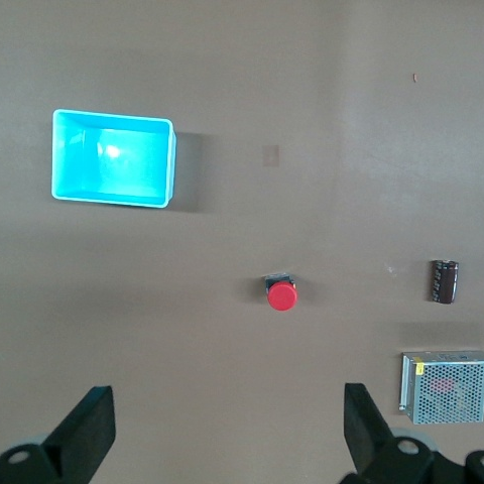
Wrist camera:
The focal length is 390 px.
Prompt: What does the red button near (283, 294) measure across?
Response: 3.9 cm

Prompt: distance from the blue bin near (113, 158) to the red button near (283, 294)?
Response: 30.5 cm

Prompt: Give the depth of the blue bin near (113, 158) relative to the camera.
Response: 55.0 cm

